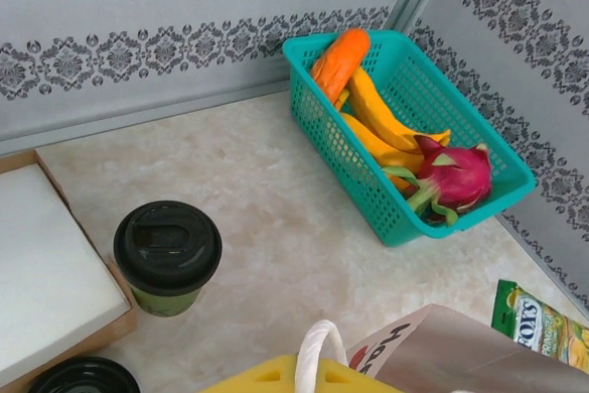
Left/right direction to push the teal basket at 370,175 to the shallow brown box at 45,280: left.
the depth move for the coffee at 167,257 to reach the teal basket at 370,175, relative to the camera, is farther
The photo shows the coffee at 167,257, relative to the teal basket at 370,175, on the left.
